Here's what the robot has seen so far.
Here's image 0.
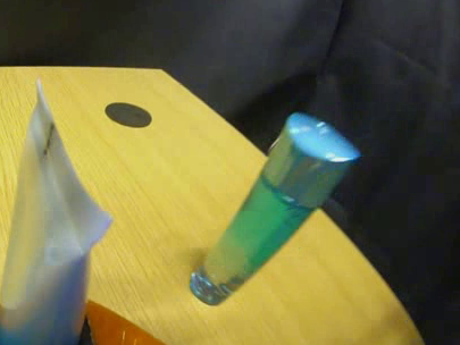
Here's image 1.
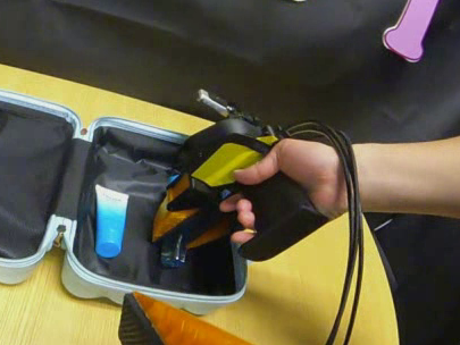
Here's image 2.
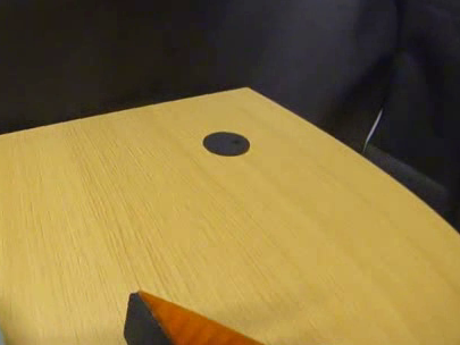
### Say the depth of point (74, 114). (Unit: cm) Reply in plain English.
That's 43.4 cm.

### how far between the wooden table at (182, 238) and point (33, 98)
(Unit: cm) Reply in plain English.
Somewhere around 28.0 cm.

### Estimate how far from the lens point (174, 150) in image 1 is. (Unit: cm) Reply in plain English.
Roughly 59.4 cm.

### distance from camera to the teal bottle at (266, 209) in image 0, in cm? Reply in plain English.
About 18.0 cm from the camera.

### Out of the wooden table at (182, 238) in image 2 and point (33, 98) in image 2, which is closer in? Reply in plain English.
the wooden table at (182, 238) in image 2

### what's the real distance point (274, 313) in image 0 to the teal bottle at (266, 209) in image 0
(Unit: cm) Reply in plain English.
My estimate is 11.2 cm.

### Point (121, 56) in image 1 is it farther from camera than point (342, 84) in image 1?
Nope.

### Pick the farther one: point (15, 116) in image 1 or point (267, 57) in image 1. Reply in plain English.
I think point (267, 57) in image 1.

